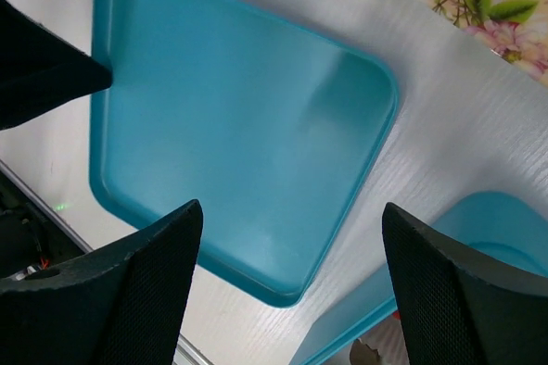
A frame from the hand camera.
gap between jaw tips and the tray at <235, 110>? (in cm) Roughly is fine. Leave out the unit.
11
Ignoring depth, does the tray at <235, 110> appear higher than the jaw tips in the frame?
yes
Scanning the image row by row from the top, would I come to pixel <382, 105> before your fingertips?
yes
